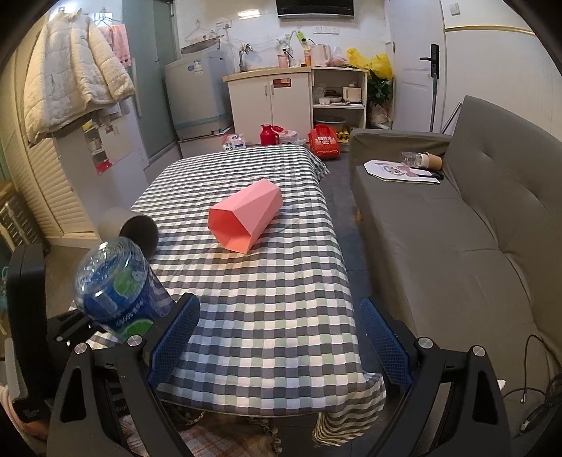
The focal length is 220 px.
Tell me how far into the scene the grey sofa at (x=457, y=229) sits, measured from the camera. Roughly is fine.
Its depth is about 55 cm.
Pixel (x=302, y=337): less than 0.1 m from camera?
No.
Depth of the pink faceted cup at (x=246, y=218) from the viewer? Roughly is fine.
Depth: 24 cm.
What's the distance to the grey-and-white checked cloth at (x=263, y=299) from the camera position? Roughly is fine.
21 cm.
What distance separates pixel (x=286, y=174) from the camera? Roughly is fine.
I'd estimate 42 cm.
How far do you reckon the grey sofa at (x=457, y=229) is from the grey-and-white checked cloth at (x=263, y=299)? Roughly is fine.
About 70 cm, straight-line.
